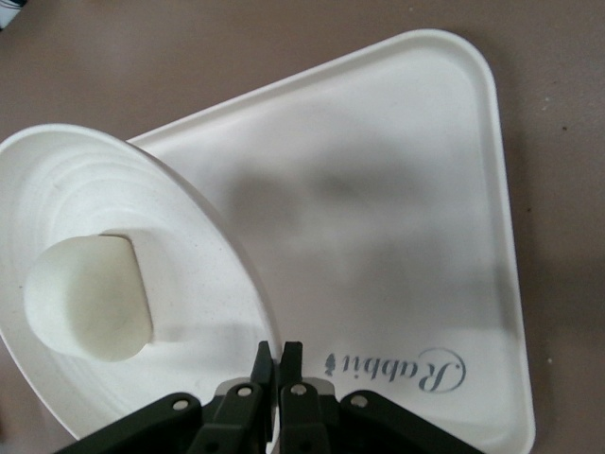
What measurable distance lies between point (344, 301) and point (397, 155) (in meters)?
0.091

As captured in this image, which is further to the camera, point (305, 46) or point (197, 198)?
point (305, 46)

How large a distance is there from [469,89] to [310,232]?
0.369ft

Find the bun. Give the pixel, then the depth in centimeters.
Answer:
(86, 297), 16.4 centimeters

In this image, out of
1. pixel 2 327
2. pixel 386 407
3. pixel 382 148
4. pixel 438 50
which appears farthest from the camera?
pixel 2 327

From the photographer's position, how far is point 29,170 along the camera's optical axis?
172 millimetres

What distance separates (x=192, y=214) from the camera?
15.8cm

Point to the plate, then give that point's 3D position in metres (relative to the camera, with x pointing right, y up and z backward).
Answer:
[198,293], at (-0.050, -0.031, -0.174)

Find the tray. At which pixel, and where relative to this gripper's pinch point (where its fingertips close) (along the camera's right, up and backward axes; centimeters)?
[397,237], offset (6.0, 5.5, -3.2)

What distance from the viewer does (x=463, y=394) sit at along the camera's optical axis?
19.5 centimetres

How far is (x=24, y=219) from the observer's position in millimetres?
191

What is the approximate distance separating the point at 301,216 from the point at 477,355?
12.2 cm

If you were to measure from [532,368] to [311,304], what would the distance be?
0.123 metres

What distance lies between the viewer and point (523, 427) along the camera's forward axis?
0.180 meters

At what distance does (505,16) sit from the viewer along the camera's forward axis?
0.507 feet

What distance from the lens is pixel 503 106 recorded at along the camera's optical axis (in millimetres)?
161

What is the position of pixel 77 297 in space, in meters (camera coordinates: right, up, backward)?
(-0.101, -0.031, -0.162)

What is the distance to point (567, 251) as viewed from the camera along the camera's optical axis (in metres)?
0.160

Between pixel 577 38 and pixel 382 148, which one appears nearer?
pixel 577 38

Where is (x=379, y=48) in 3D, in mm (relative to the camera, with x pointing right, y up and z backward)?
(36, 86, -175)
